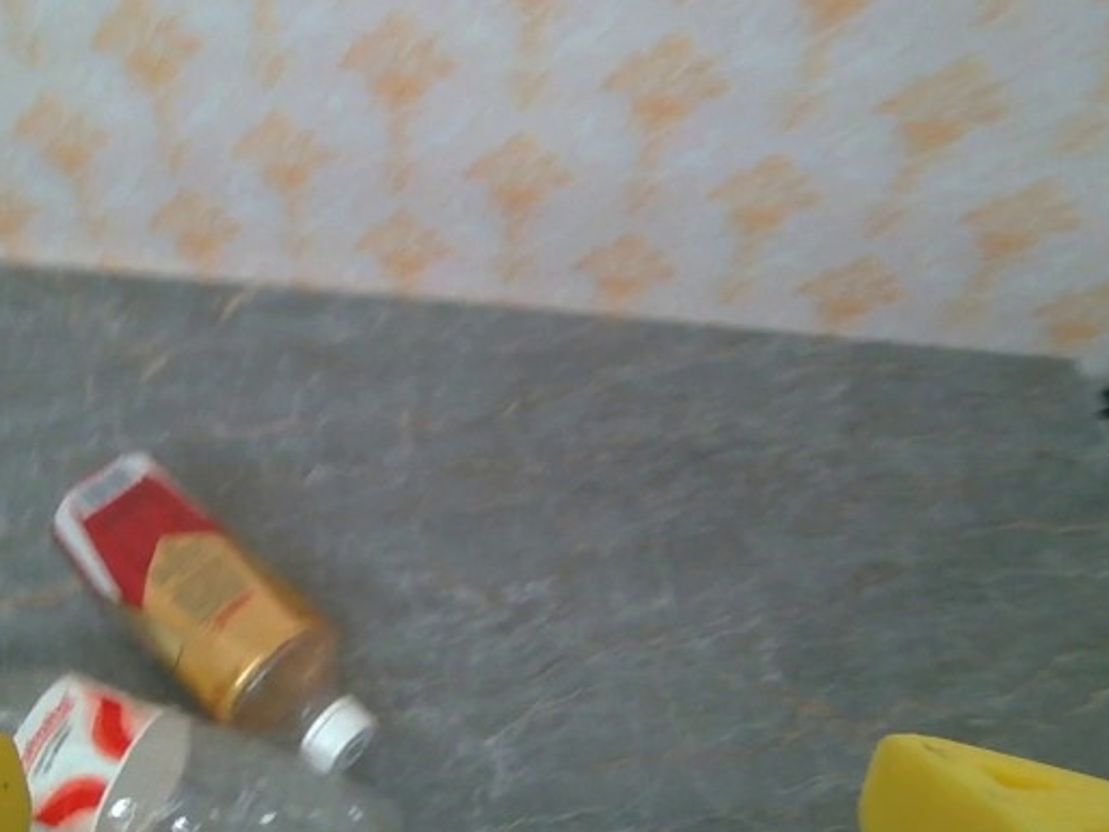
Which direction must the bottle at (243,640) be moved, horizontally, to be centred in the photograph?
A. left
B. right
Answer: B.
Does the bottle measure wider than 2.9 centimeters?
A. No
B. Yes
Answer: B.
